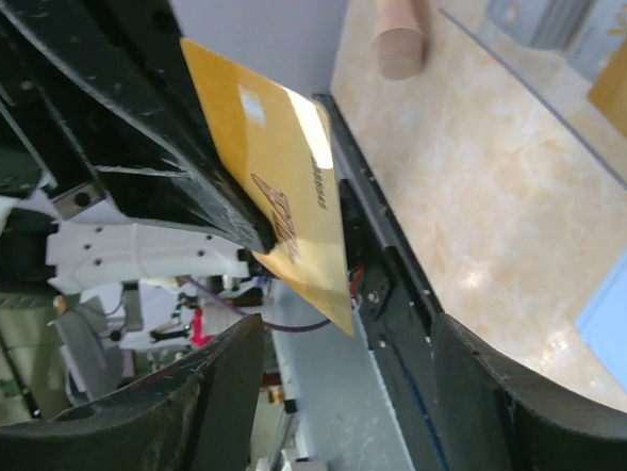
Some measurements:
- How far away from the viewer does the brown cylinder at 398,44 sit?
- Roughly 41.7 cm from the viewpoint.
